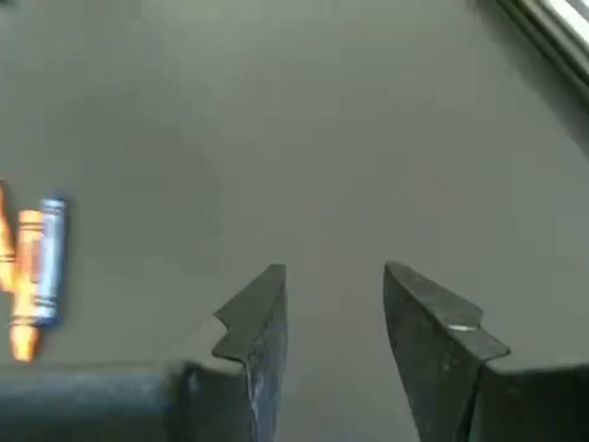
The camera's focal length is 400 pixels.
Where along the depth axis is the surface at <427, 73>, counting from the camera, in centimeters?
31.6 cm
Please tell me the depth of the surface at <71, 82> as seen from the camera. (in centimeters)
31.5 cm
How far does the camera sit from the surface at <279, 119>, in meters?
0.297 m
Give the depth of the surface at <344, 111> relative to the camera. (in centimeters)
30.0 cm
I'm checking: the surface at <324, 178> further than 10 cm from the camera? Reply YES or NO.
YES
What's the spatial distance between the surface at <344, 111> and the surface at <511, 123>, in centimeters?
12.5 cm
